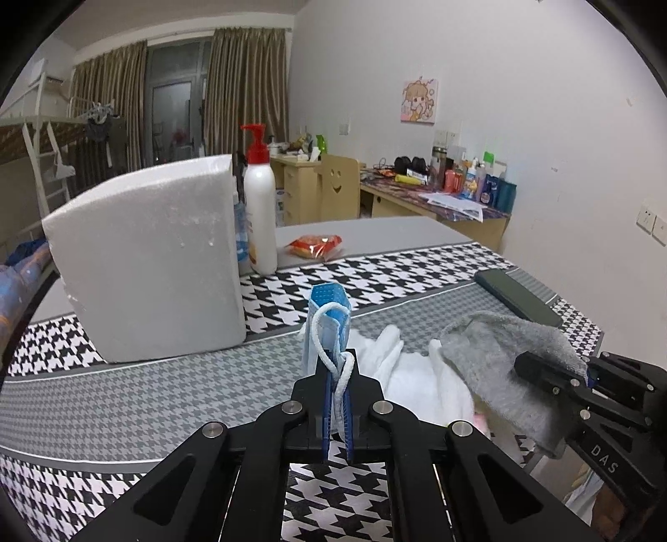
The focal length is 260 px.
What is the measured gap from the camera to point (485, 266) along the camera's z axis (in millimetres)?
426

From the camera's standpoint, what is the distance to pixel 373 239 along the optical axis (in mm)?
472

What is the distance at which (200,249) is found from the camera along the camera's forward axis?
165 mm

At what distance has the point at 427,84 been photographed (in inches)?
42.71

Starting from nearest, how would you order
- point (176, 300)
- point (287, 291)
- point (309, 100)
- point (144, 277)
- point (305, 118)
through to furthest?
1. point (144, 277)
2. point (176, 300)
3. point (287, 291)
4. point (309, 100)
5. point (305, 118)

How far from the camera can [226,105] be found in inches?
100.82

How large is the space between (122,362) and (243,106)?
374.4 centimetres

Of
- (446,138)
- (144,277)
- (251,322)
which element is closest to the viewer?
(144,277)

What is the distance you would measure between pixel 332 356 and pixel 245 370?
0.136 meters

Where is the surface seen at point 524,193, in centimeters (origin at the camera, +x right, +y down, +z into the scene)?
(84.4, -43.3, 85.7)

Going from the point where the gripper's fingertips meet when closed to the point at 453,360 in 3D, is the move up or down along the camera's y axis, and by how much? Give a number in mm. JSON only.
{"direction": "down", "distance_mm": 21}

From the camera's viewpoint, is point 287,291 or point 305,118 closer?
point 287,291

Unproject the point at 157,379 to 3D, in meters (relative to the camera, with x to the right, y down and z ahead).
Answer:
(-0.162, 0.081, 0.182)

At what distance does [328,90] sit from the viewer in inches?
78.89

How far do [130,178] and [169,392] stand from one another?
0.257 metres

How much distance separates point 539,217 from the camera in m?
0.823

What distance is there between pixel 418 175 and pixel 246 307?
1176 millimetres

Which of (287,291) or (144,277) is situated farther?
(287,291)

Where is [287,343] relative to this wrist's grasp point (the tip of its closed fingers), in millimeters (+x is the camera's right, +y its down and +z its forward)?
(-46, 16, 110)

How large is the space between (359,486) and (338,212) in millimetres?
1203

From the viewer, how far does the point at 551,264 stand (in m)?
0.821

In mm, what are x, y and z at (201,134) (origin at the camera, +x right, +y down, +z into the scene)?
(-1882, -2186, 2742)

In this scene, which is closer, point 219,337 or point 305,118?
point 219,337

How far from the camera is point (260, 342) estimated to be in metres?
0.238

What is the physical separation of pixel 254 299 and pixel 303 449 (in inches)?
9.79

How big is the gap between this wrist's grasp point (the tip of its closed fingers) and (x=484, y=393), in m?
0.110

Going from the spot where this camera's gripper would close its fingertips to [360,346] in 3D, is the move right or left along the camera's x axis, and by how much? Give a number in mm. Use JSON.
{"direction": "right", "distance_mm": 22}
